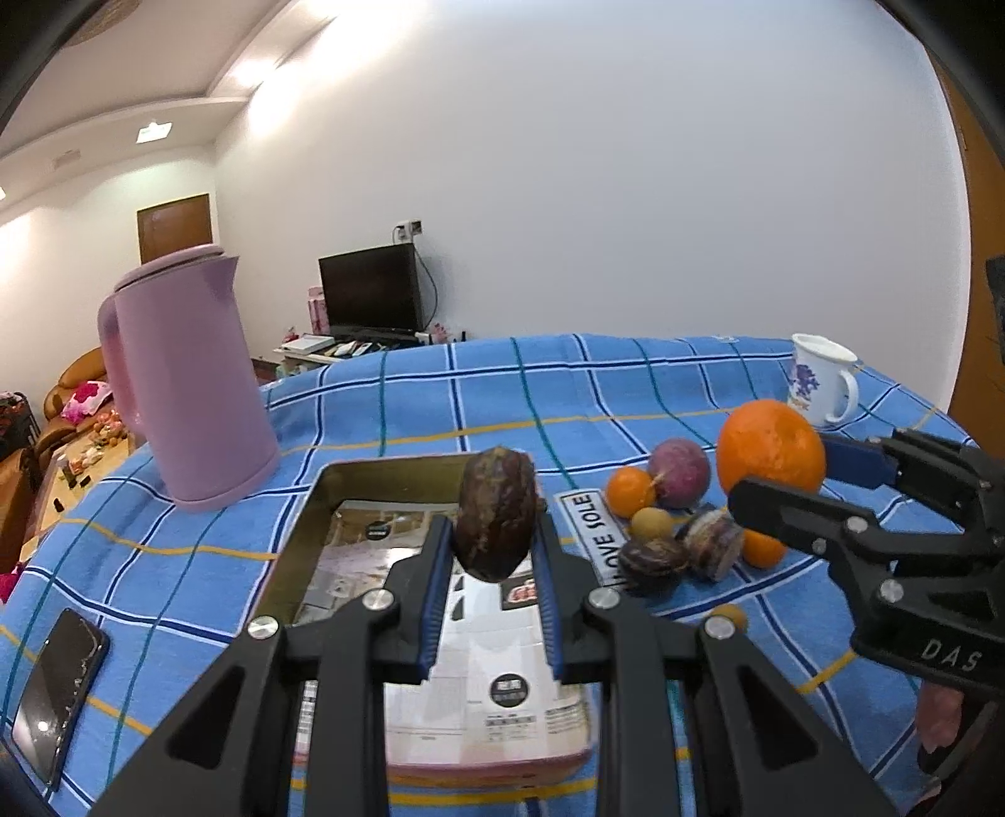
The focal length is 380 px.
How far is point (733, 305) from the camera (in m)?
1.117
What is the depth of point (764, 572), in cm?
19.3
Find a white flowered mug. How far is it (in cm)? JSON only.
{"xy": [817, 381], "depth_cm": 33.4}
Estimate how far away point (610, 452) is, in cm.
34.0
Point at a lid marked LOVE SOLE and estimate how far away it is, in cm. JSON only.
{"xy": [597, 535], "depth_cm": 24.8}
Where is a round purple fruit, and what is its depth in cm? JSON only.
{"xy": [680, 472], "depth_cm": 24.3}
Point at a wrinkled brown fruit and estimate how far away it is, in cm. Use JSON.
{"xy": [497, 531], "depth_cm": 9.8}
